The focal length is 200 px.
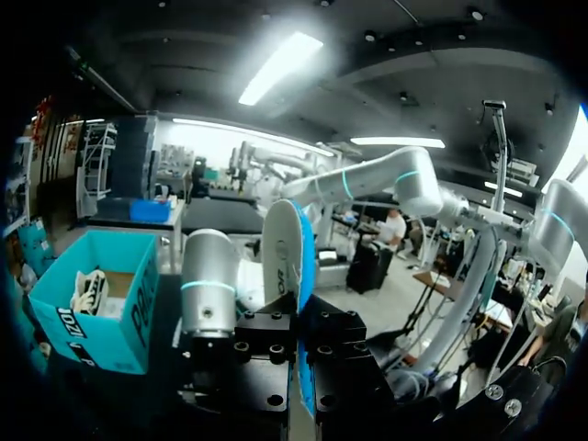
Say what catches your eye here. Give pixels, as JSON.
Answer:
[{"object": "shoebox", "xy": [92, 311]}, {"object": "insole", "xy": [289, 249]}]

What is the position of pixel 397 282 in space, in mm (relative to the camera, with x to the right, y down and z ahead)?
(1498, 869, 2604)

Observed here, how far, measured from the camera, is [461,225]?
1.823ft

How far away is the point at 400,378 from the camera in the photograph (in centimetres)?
68.5

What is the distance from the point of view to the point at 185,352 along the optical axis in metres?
0.306

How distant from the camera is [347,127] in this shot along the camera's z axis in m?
4.252

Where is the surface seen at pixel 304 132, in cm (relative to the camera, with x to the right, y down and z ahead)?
(15.0, -248.6, 480.2)

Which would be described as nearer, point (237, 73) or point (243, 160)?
point (243, 160)

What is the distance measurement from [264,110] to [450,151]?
4.540 m

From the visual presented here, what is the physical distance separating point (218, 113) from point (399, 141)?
13.836ft

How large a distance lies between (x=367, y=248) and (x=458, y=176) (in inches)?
160.74

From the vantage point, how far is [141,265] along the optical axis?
1.155 feet

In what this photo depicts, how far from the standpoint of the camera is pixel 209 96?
336.3cm

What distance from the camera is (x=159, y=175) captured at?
3.793 meters

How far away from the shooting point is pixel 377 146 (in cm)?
463.5

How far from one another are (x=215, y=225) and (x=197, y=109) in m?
4.124

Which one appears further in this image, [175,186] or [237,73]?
[175,186]

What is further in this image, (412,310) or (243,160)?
(412,310)
